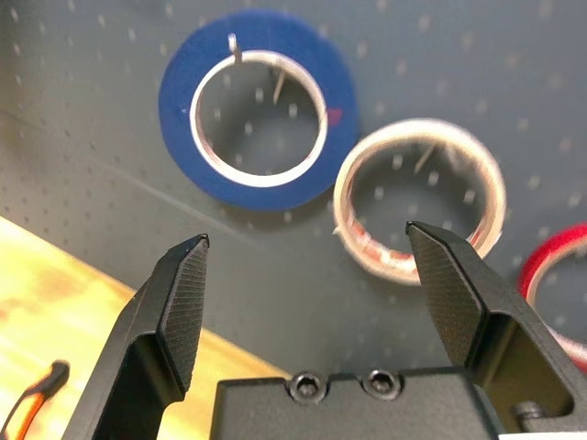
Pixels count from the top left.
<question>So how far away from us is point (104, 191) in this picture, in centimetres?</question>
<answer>33.9 centimetres</answer>
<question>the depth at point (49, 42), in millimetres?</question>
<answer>283 millimetres</answer>
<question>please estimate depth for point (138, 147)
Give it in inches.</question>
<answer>12.1 inches</answer>
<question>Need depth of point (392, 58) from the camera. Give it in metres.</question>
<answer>0.220 metres</answer>
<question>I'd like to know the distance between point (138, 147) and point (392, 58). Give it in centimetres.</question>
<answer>21.2 centimetres</answer>
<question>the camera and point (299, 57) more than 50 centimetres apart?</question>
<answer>nope</answer>
